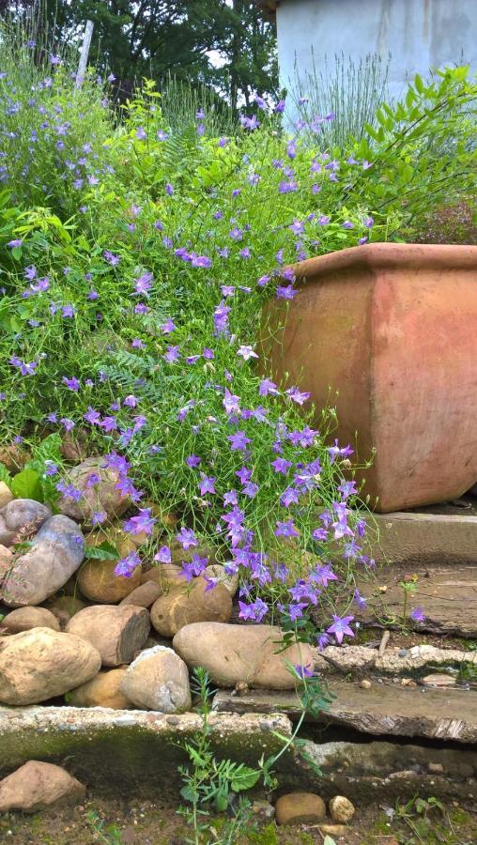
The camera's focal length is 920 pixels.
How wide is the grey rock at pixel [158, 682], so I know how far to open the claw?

Roughly 0.10 meters.

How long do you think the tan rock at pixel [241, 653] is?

It measures roughly 0.20 meters.

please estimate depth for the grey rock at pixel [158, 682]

It's about 1.25 meters away.

